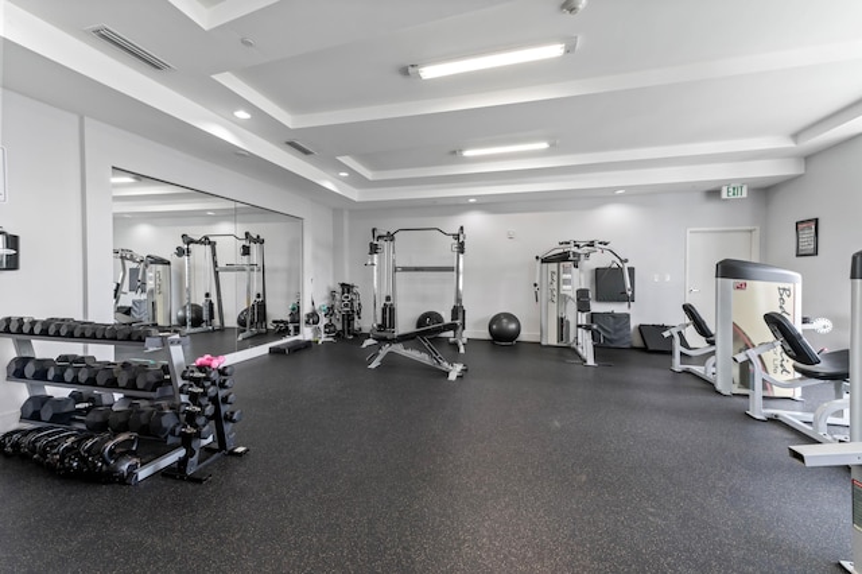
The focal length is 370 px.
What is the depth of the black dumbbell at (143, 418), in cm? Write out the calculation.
Edges: (141, 406), (141, 435)
Physical size ~ 16.7 cm
Size in pixels = 435 - 406 = 29 px
Depth = focal length * physical size / size in pixels = 370 * 16.7 / 29 = 213.1 cm
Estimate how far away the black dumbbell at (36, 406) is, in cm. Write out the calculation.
Edges: (20, 418), (51, 396)
Physical size ~ 25.3 cm
Size in pixels = sqrt((51 - 20)**2 + (418 - 396)**2) = 38 px
Depth = focal length * physical size / size in pixels = 370 * 25.3 / 38 = 246.3 cm
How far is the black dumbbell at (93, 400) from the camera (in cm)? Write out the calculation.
Edges: (68, 397), (114, 400)
Physical size ~ 32.7 cm
Size in pixels = sqrt((114 - 68)**2 + (400 - 397)**2) = 46 px
Depth = focal length * physical size / size in pixels = 370 * 32.7 / 46 = 263.0 cm
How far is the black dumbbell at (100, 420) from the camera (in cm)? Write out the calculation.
Edges: (84, 420), (109, 420)
Physical size ~ 15.0 cm
Size in pixels = 109 - 84 = 25 px
Depth = focal length * physical size / size in pixels = 370 * 15.0 / 25 = 222.0 cm
